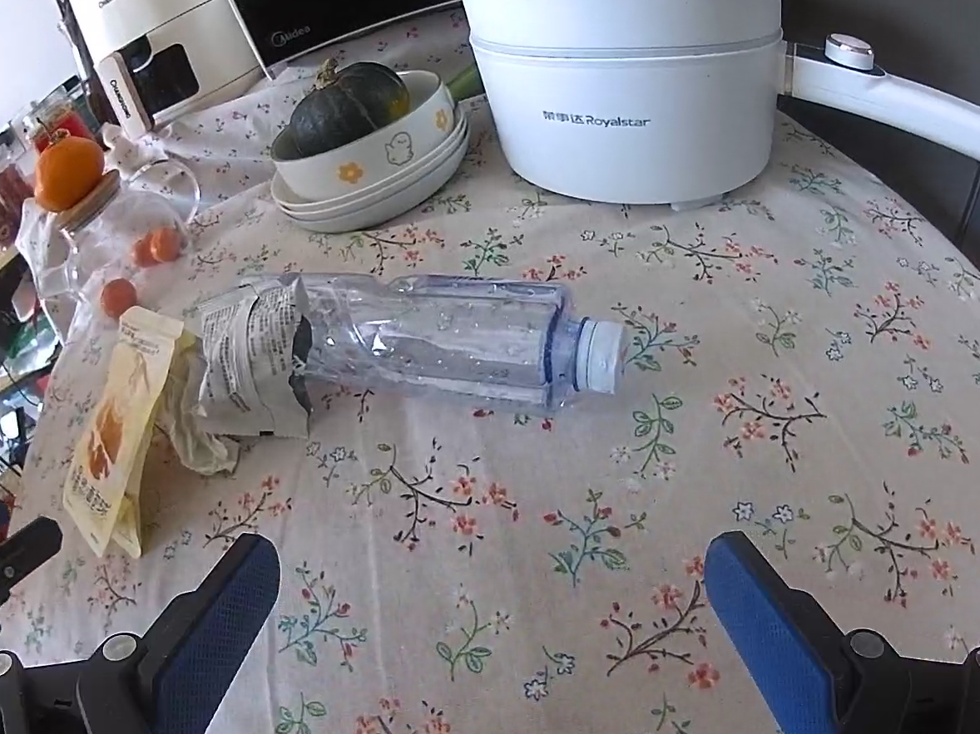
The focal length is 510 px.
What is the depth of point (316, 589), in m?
0.218
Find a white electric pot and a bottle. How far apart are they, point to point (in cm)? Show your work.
White electric pot: pixel (636, 63), depth ≈ 22.9 cm
Bottle: pixel (511, 341), depth ≈ 21.3 cm
Offset across the image ≈ 17.2 cm
Depth offset = 22.9 - 21.3 = 1.6 cm
Total distance = √(offset across the image² + depth offset²) = √(17.2² + 1.6²) = 17.3 cm
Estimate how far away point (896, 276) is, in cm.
24.5
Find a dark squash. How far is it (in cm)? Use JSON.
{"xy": [353, 100], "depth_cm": 32.1}
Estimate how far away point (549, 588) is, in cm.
19.6
